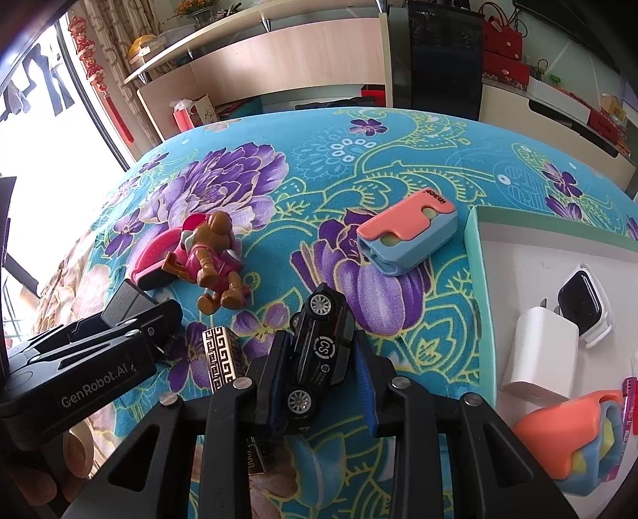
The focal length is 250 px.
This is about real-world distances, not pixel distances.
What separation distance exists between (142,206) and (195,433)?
0.298 meters

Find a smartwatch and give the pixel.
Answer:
(582,310)

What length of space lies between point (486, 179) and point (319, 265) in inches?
6.92

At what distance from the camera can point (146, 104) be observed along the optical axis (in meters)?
0.833

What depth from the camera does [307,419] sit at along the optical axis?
0.311ft

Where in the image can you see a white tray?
(530, 256)

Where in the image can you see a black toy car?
(319, 355)

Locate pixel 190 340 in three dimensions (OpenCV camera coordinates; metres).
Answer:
(-0.084, 0.043, 0.141)

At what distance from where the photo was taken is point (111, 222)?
9.66 inches

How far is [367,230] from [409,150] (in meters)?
0.128

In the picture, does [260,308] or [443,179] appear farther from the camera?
[443,179]

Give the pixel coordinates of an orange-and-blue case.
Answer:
[574, 435]

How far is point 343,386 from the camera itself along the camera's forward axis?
115 mm

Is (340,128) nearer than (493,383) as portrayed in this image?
No

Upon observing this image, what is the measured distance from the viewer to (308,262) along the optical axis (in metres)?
0.162

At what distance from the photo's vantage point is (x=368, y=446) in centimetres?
9.5

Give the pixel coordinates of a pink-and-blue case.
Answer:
(407, 240)

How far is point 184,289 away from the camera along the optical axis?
0.166m

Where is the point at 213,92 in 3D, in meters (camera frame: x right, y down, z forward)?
(-0.682, -1.192, 1.168)

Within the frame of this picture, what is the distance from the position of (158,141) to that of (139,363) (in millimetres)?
1566

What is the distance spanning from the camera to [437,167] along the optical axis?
0.623 ft

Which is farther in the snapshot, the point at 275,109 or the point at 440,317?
the point at 275,109

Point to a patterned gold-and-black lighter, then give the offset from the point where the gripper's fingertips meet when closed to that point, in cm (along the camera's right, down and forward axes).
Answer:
(221, 359), offset (-5.4, 1.0, -0.8)
